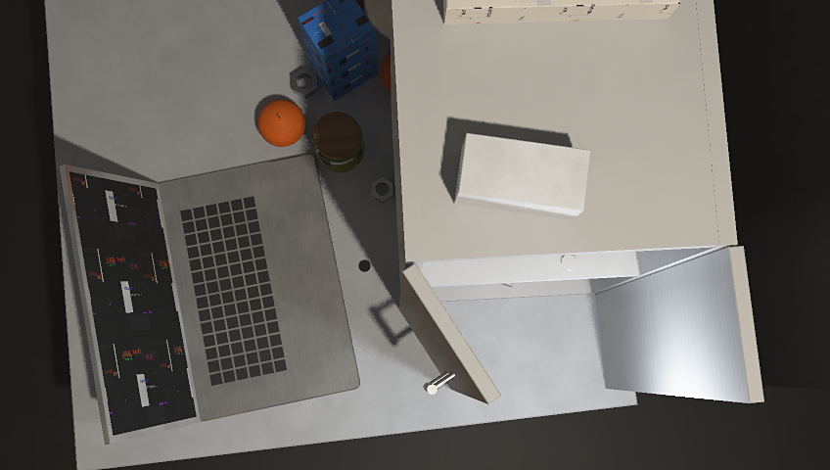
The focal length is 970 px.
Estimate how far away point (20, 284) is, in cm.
207.0
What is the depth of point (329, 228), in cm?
144.8
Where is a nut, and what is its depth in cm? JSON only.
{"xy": [300, 75], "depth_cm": 147.6}
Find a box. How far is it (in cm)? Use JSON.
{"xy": [340, 45], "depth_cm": 129.1}
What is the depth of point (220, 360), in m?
1.42
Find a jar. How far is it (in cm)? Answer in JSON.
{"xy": [338, 142], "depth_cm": 137.4}
